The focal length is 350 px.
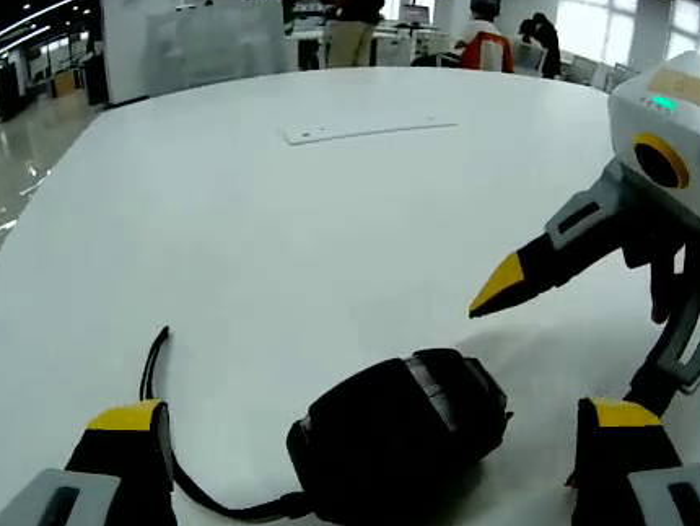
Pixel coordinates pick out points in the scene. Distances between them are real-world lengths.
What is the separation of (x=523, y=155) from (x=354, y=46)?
294.6 centimetres

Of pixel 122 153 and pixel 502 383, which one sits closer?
pixel 502 383

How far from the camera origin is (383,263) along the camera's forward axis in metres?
0.277

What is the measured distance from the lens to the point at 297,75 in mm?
888

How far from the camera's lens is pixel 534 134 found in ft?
1.783

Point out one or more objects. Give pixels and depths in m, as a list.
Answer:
- tape measure [402,435]: 0.098 m

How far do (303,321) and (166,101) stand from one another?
0.831 m

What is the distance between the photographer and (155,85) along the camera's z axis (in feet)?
2.942

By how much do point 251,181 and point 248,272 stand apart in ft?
0.518

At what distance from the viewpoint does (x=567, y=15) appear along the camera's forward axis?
415.1cm

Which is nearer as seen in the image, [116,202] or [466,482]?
[466,482]

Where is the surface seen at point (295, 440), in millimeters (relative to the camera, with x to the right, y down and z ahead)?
(-22, 67, 118)

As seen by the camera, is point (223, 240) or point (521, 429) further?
point (223, 240)

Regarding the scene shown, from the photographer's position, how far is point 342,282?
0.856 feet

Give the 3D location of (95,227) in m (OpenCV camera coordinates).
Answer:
(-0.301, -0.035, 0.323)

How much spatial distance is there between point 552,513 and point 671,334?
11.0 centimetres

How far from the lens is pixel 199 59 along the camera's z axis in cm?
91.0

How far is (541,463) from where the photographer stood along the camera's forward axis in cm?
14.6
